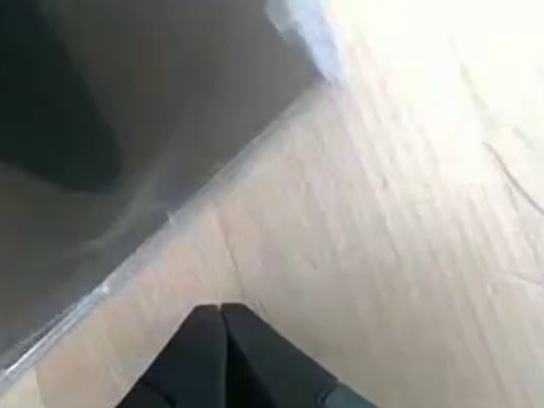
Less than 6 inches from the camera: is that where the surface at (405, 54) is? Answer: yes
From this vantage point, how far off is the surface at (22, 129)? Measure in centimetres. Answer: Around 12.0 centimetres.
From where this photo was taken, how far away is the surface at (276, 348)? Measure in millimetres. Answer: 85 millimetres from the camera.
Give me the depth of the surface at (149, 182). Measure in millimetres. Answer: Its depth is about 114 millimetres.
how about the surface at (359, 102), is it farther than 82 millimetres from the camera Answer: yes
